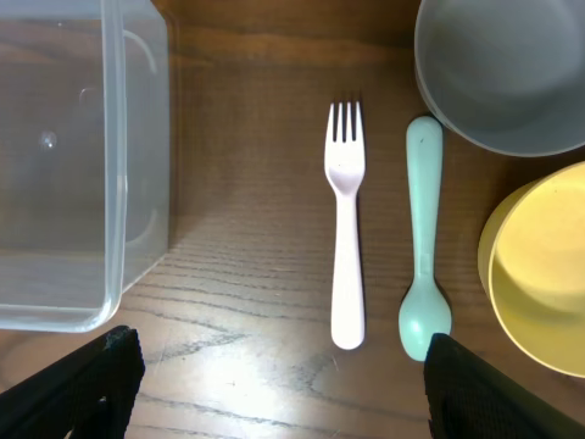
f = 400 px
[request] Which way does the yellow cup travel if it's shoved inward, toward the photo's middle, left or right?
a. left
b. right
[reply] a. left
[request] If the robot was trying to centre the yellow cup, did its aim overshoot to the right?
a. yes
b. no
[reply] b. no
[request] Suppose the image is mirrored so that its left and right trade places. Is the container located at [31, 127] then on the left or right side?
a. right
b. left
[reply] a. right
